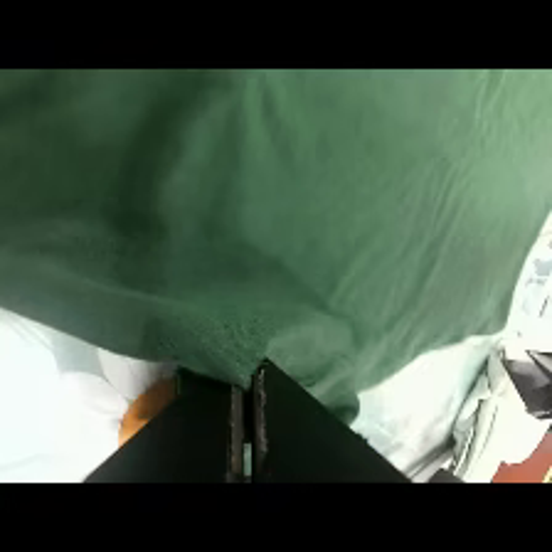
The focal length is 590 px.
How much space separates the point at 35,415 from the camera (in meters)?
0.191

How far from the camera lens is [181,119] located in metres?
0.182

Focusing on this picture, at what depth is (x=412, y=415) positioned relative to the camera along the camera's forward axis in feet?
1.895

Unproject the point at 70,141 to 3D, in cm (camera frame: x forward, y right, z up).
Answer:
(15.9, -5.0, 3.9)

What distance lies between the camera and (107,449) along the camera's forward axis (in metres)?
0.226

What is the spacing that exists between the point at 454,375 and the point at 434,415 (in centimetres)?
4.8

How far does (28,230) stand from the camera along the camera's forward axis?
16.2cm

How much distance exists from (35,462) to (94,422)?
0.024 meters

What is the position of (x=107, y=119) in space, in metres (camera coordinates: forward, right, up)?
(0.164, -0.042, 0.046)

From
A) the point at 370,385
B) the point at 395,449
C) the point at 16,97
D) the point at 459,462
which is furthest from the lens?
the point at 459,462

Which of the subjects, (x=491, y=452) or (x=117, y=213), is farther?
(x=491, y=452)

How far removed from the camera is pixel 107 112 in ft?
0.535

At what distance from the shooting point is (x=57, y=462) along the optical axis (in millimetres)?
207

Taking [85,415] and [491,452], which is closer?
[85,415]

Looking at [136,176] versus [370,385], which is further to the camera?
[370,385]

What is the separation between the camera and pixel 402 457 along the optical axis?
0.614m

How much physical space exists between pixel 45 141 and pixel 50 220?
0.075ft

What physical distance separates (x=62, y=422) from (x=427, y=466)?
2.020 ft

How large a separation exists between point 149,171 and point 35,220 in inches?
1.51

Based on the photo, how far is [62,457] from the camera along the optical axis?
0.684 ft

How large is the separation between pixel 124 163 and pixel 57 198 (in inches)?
0.90

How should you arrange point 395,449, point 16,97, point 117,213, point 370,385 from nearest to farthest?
1. point 16,97
2. point 117,213
3. point 370,385
4. point 395,449

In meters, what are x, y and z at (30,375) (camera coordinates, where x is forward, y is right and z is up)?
(0.183, -0.070, -0.028)
